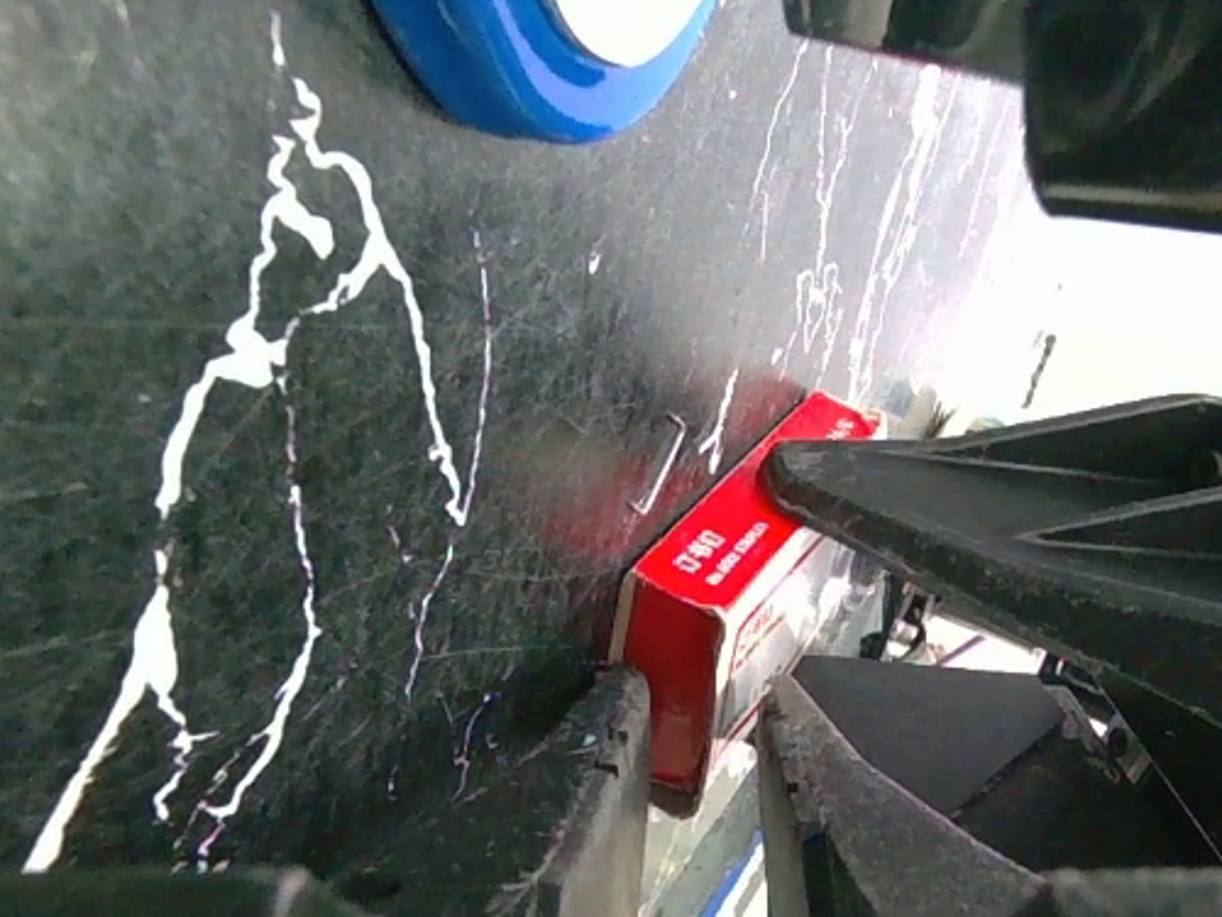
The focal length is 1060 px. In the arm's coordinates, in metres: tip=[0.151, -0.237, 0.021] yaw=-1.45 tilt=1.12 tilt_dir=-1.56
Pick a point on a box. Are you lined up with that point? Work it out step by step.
Box: pixel (731, 592)
Where the gripper would land if lowered straight down: (629, 660)
Error right in the picture ≈ 0.007 m
Error up in the picture ≈ 0.017 m
Picture right, in the arm's axes = (cos(yaw), sin(yaw)) = (cos(-1.45), sin(-1.45)) = (0.121, -0.993)
Picture up, in the arm's axes = (-sin(yaw), cos(yaw)) = (0.993, 0.121)
Move = error right × picture right + error up × picture up = 0.007 × (0.121, -0.993) + 0.017 × (0.993, 0.121) = (0.018, -0.005) m
New position = tip + move = (0.151, -0.237) + (0.018, -0.005) = (0.169, -0.242) m
Distance to move = √(0.018² + (-0.005)²) = 0.019 m
Lined up (within 0.02 m)? 0.019 < 0.02, so yes
